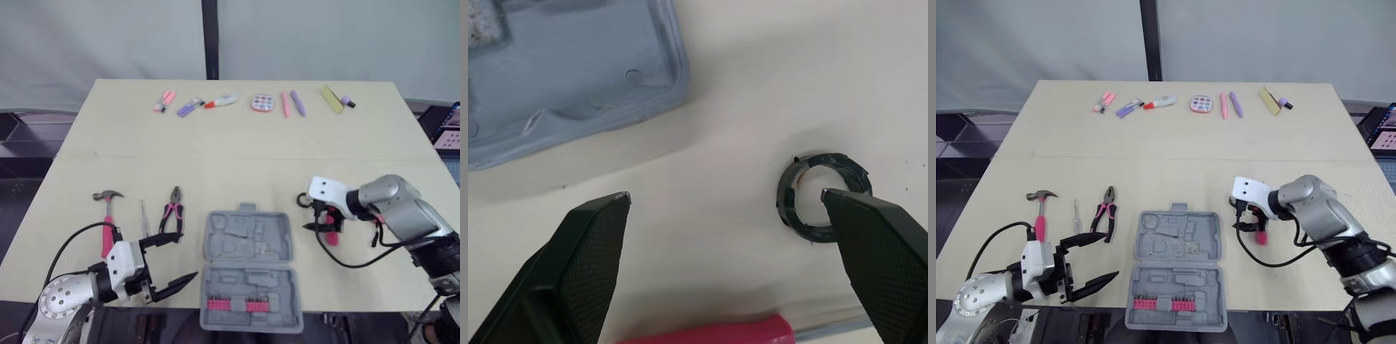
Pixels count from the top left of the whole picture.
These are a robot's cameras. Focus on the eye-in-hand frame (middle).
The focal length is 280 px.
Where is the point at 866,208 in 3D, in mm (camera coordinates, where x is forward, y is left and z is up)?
(77, -45, -10)

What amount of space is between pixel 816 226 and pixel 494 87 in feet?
0.52

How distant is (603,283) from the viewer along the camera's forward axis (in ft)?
0.25

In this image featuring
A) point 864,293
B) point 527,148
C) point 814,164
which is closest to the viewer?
point 864,293

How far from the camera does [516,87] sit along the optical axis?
12.1cm

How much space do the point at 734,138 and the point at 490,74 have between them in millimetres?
110

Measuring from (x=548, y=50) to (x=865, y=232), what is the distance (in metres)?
0.14

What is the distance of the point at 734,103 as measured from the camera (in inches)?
5.22

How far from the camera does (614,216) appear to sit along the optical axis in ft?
0.28

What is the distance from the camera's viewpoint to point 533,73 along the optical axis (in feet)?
0.40

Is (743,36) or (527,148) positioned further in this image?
(743,36)

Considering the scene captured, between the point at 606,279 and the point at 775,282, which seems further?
the point at 775,282

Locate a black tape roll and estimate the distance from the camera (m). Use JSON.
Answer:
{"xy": [786, 200], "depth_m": 0.132}

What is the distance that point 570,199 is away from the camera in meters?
0.13

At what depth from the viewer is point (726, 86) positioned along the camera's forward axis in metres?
0.13

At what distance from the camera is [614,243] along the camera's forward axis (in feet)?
0.28

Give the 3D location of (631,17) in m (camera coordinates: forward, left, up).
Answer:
(0.124, 0.030, 0.069)

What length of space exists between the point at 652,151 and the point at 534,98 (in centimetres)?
5.5
